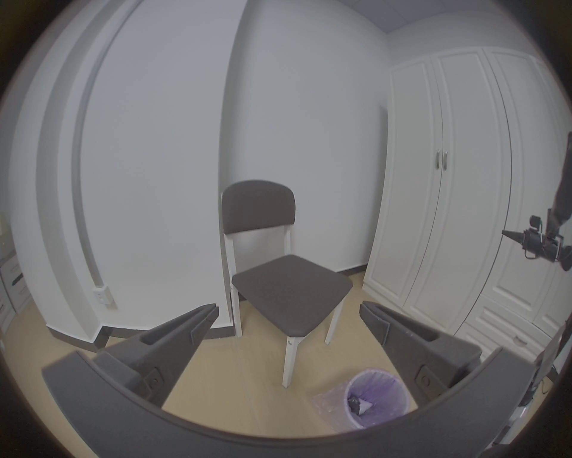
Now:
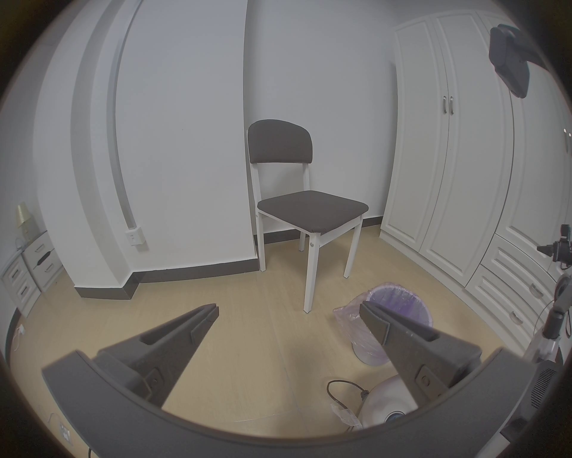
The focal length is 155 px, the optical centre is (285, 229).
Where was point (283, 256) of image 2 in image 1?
[261, 318]
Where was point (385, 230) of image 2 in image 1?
[368, 284]
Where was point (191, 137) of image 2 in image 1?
[157, 199]
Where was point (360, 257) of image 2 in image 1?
[342, 316]
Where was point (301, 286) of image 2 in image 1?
[280, 356]
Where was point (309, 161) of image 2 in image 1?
[291, 223]
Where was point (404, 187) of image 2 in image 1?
[389, 242]
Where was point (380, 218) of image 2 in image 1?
[363, 268]
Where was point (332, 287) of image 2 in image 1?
[312, 357]
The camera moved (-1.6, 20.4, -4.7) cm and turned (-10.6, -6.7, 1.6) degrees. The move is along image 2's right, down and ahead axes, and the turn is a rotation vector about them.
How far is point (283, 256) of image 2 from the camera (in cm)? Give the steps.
Same point in image 1: (261, 318)
Lens distortion: too large to triangulate
Estimated depth ~ 103.2 cm
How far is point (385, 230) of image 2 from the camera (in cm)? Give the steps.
Same point in image 1: (368, 284)
Lens distortion: too large to triangulate
Estimated depth ~ 114.6 cm
